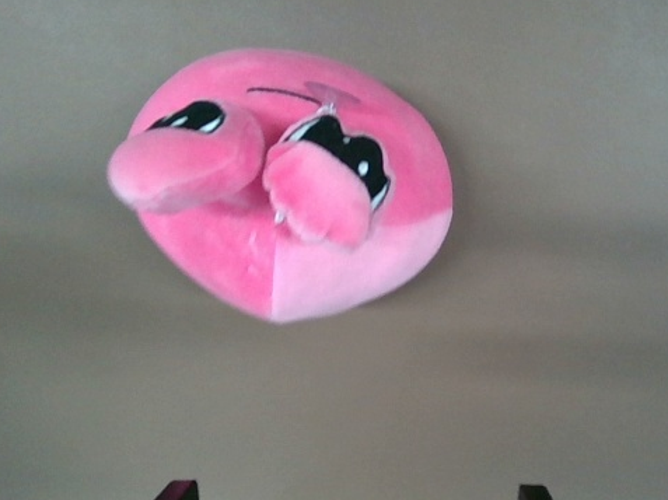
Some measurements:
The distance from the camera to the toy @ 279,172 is 0.208 metres.
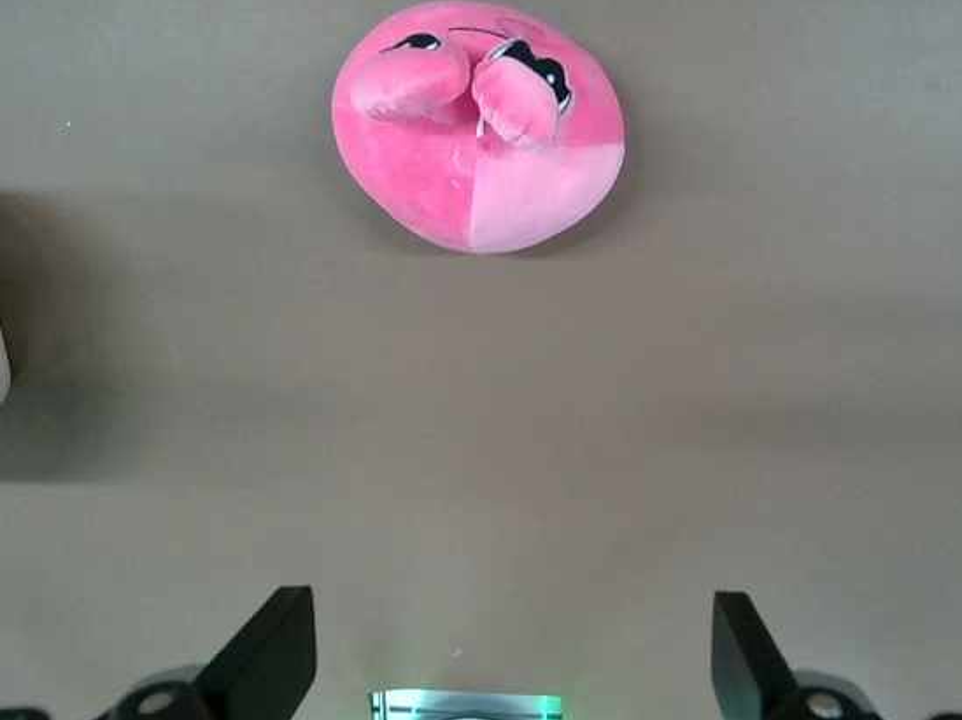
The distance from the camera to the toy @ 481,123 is 0.368 metres.
